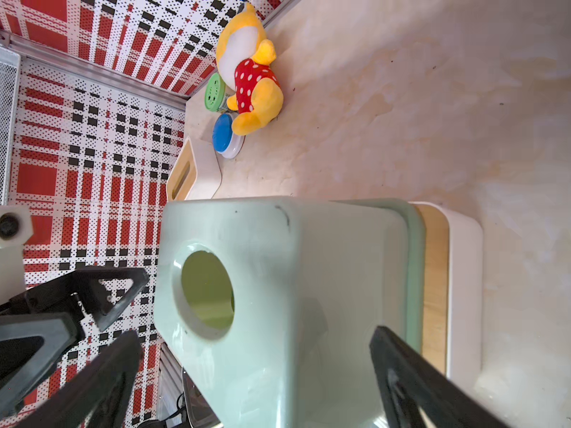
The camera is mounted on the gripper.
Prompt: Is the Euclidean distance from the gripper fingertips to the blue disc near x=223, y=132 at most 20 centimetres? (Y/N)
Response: N

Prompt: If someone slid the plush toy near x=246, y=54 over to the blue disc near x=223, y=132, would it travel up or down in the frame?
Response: down

